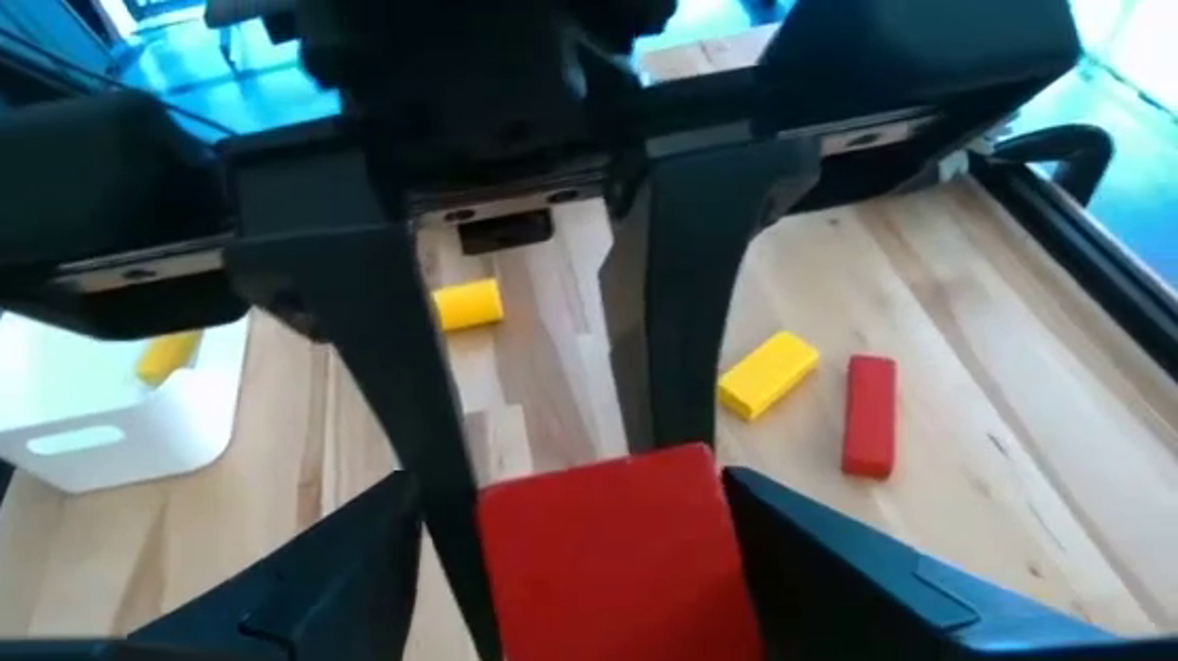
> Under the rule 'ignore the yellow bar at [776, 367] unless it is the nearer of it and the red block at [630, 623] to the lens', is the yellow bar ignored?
Yes
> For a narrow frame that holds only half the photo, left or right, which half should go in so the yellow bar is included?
Right
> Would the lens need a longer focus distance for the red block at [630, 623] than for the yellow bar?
No
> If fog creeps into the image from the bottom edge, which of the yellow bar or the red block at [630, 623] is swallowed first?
The red block
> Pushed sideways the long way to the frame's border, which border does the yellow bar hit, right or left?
Left
